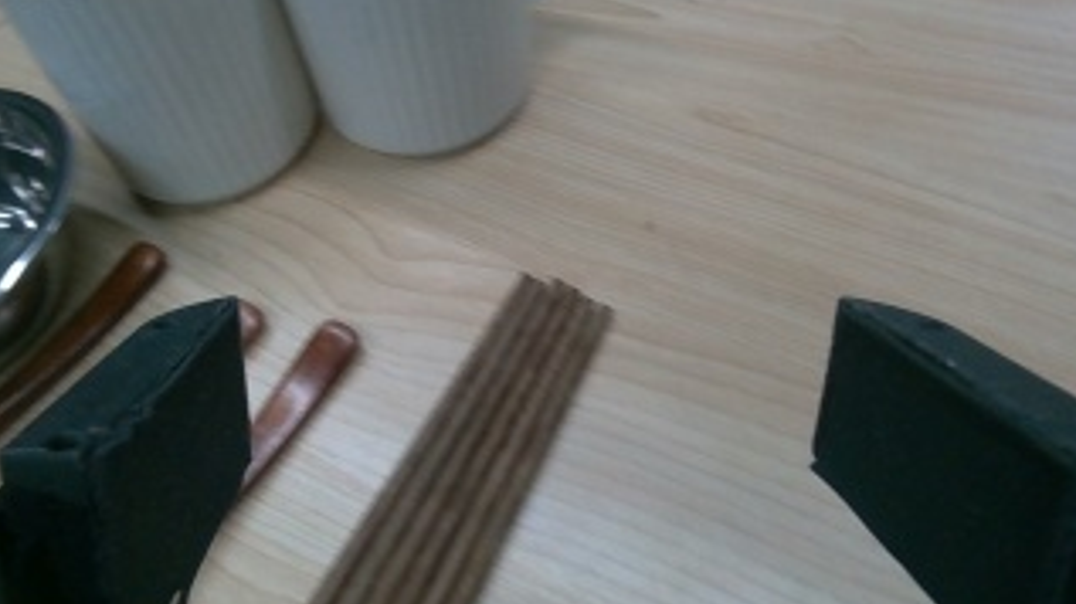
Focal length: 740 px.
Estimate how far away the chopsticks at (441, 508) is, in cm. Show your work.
Physical span ≈ 3.6 cm
Edges: (393, 477), (504, 548)
Apparent span = √((504 - 393)² + (548 - 477)²) = 132 px
Depth = focal length × physical span / apparent span = 740 × 3.6 / 132 = 20.2 cm
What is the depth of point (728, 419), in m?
0.205
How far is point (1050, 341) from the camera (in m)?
0.205
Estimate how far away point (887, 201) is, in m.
0.241
